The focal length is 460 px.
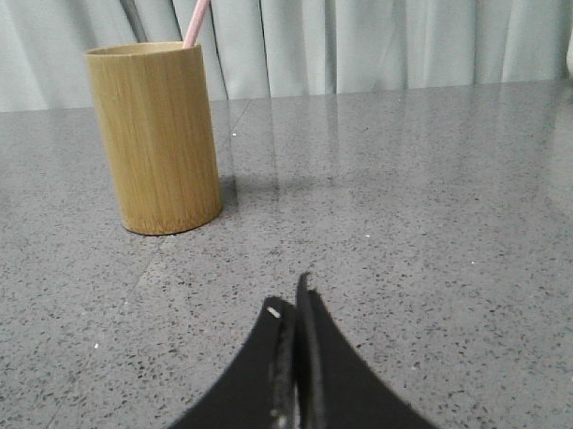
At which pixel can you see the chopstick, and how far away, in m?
(198, 17), 0.310 m

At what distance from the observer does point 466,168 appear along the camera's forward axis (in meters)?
0.421

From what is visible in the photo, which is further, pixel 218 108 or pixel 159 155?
pixel 218 108

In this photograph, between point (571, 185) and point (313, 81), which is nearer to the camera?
point (571, 185)

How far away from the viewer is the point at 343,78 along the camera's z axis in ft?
2.410

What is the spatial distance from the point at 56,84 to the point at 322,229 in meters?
0.636

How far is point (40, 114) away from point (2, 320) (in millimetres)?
596

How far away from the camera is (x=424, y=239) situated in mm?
313

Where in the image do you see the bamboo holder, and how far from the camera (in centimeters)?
(156,138), 31.4 centimeters

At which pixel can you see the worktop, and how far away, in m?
(438,207), 0.356 m

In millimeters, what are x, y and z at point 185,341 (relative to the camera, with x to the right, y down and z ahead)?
(-52, 66, 240)

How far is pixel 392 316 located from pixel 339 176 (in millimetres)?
204

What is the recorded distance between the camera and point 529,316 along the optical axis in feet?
0.779

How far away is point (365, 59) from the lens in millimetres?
718

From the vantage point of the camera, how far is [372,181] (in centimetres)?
40.9

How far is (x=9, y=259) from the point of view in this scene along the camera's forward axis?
0.332 meters

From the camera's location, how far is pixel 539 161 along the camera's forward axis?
42.2 cm

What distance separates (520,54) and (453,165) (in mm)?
382

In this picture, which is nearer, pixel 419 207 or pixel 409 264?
pixel 409 264

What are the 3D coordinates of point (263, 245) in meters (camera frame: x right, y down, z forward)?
(-0.016, 0.022, 0.323)
